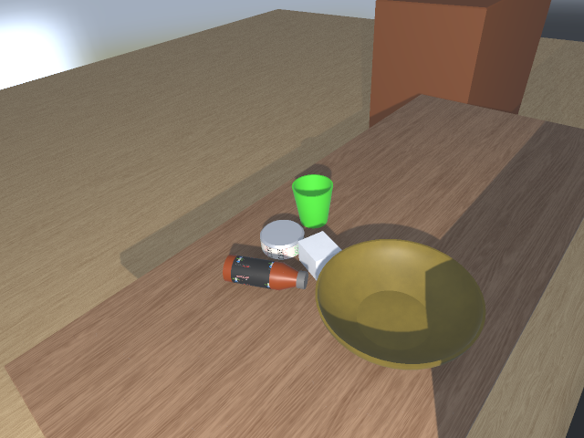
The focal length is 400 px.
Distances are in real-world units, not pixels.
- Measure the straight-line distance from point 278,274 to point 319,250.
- 8.7 cm
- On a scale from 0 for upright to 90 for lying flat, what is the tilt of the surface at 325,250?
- 90°
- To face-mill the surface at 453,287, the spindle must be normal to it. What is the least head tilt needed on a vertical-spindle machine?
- 45°
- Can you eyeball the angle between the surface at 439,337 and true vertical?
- 59°
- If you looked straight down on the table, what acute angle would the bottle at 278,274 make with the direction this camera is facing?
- 71°
